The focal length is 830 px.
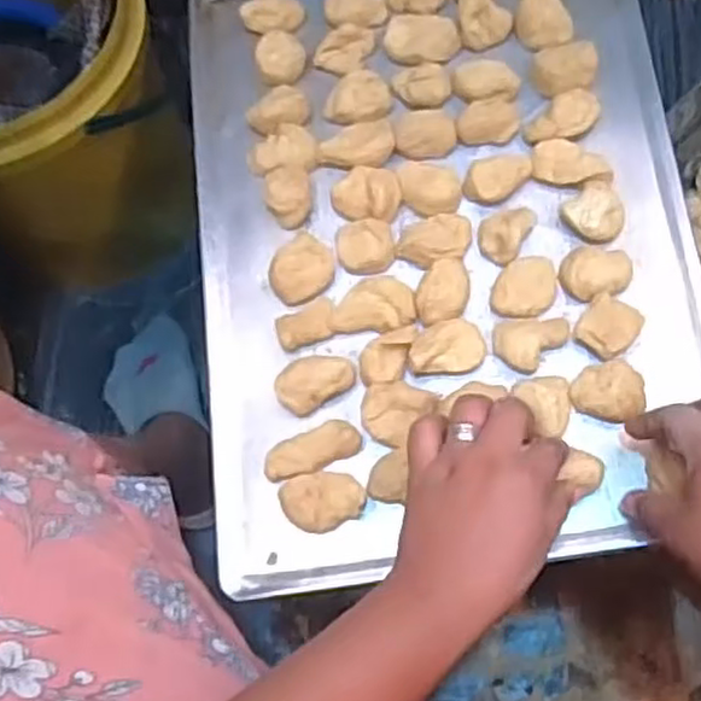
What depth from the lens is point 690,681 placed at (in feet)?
2.457

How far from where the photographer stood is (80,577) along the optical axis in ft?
1.412

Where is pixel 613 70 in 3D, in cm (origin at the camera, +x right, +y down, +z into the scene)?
(19.2, -20.1, 58.7)

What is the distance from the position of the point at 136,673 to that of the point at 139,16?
52.3 cm

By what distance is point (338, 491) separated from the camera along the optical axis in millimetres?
500

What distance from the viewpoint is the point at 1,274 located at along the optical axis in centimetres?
94.4

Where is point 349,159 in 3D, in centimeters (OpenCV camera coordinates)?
(0.3, -12.8, 57.3)

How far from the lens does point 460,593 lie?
41.0 cm

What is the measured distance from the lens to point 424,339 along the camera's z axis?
0.519 m

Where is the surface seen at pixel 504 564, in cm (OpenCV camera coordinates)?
(8.1, 11.0, 41.5)

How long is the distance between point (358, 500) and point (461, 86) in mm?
294

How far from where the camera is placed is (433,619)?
404mm

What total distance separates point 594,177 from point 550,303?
93 millimetres

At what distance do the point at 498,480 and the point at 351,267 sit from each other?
19.4 centimetres

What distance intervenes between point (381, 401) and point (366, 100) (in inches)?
8.51

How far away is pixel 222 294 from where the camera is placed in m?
0.569

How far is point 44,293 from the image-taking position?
0.963 metres

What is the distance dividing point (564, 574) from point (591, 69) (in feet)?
1.585
